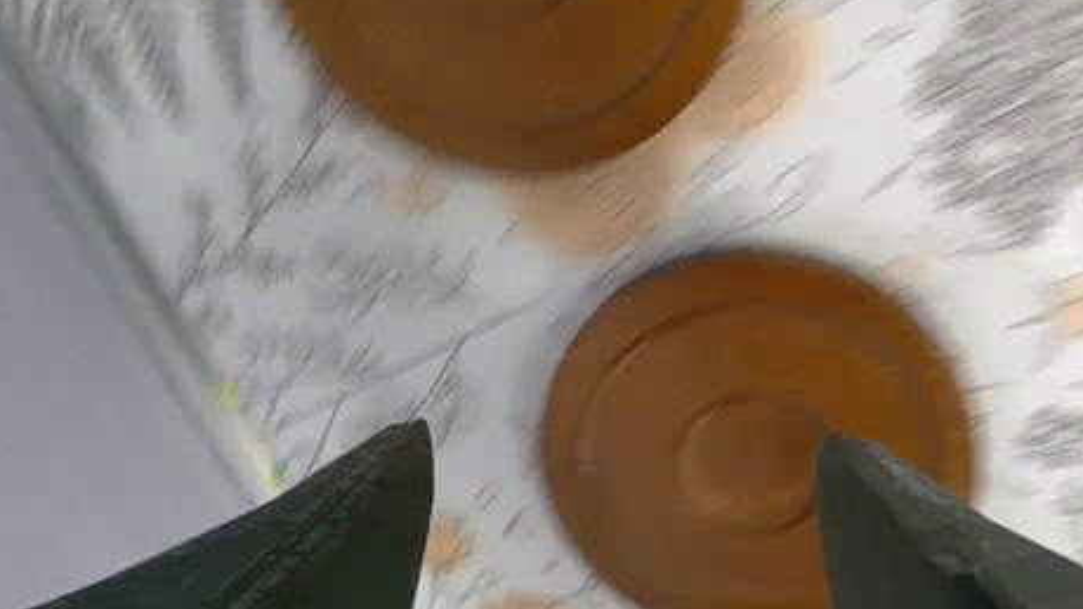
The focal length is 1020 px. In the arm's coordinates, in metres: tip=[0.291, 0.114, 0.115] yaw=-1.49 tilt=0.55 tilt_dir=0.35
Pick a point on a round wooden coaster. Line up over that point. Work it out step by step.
Round wooden coaster: pixel (749, 350)
Going straight down, the gripper lands at: (699, 272)
Gap right in the image ≈ 0.013 m
Gap up in the image ≈ -0.019 m
Image right, in the arm's axes = (cos(yaw), sin(yaw)) = (cos(-1.49), sin(-1.49)) = (0.081, -0.997)
Image up, in the arm's axes = (-sin(yaw), cos(yaw)) = (0.997, 0.081)
Move = gap right · image right + gap up · image up = 0.013 · (0.081, -0.997) + (-0.019) · (0.997, 0.081) = (-0.018, -0.014) m
Target = tip + move = (0.291, 0.114) + (-0.018, -0.014) = (0.273, 0.100) m
Length of the move = √((-0.018)² + (-0.014)²) = 0.023 m
Lined up before moving (within 0.02 m)? 0.023 ≥ 0.02, so no
